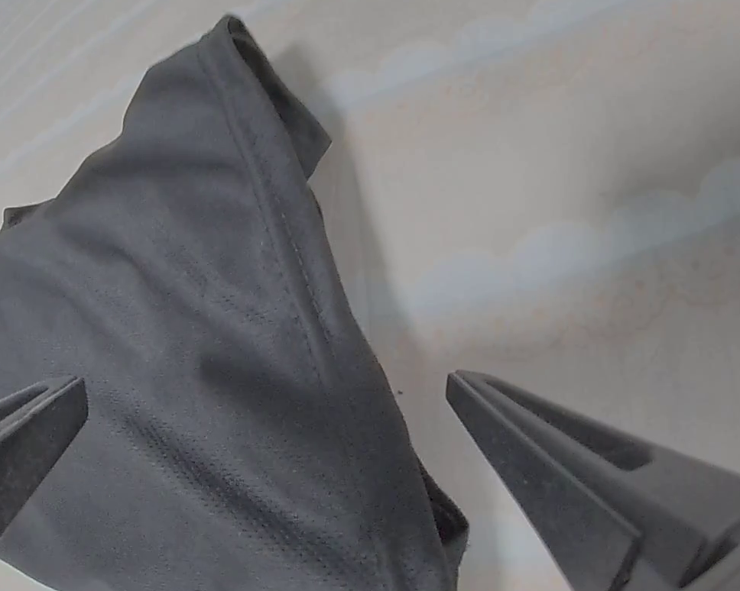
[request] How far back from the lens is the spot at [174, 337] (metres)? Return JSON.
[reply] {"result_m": 0.132}
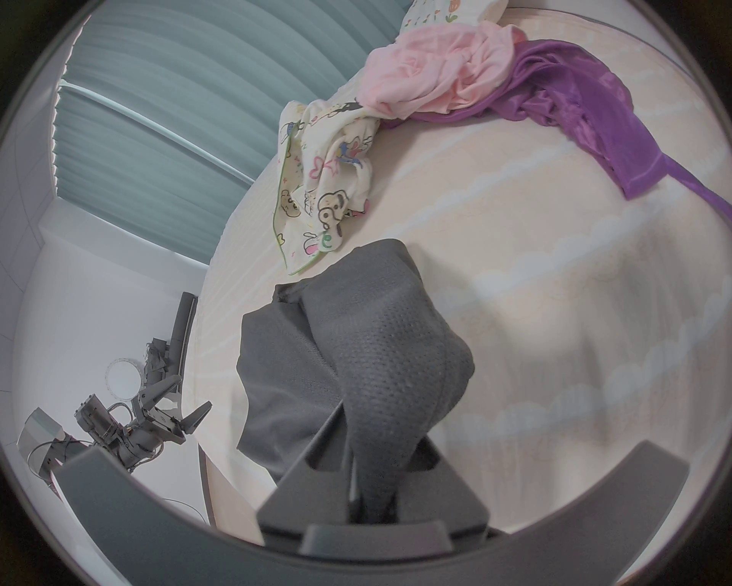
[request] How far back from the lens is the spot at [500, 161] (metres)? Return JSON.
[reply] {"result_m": 0.122}
